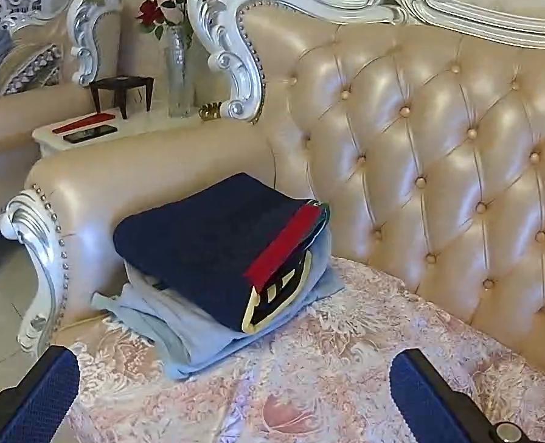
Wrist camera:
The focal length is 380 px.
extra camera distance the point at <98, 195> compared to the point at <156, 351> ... 0.08 m.
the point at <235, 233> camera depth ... 0.46 m.
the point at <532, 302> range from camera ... 0.45 m.
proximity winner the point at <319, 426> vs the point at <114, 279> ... The point at <319, 426>.
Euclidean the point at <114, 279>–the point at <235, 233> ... 0.20 m.
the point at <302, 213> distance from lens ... 0.49 m.
